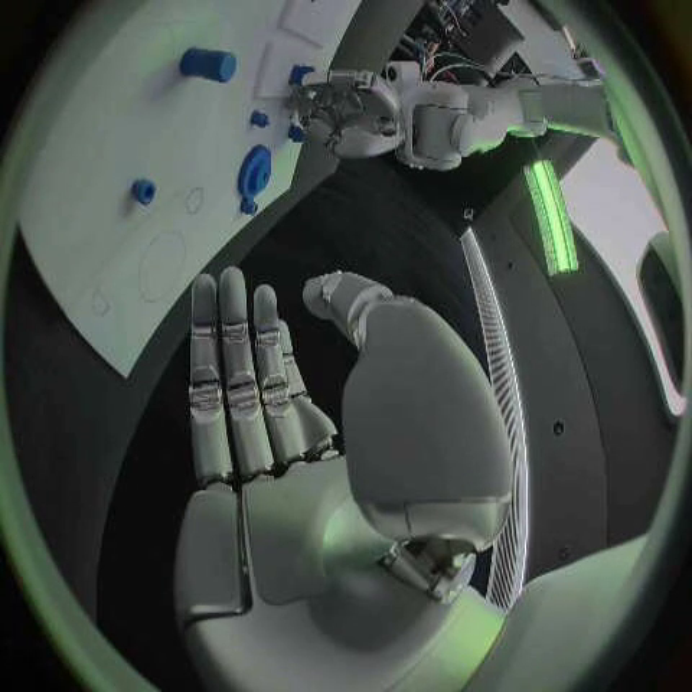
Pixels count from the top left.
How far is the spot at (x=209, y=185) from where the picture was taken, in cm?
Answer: Roughly 14.5 cm.
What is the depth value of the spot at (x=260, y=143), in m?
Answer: The camera is 0.179 m from the spot at (x=260, y=143).
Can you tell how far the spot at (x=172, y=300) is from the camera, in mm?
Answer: I'd say 168 mm.
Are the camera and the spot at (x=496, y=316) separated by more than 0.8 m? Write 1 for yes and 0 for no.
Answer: 1
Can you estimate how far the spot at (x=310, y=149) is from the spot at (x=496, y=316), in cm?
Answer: About 167.7 cm.
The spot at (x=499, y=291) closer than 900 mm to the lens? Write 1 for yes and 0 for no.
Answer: 0
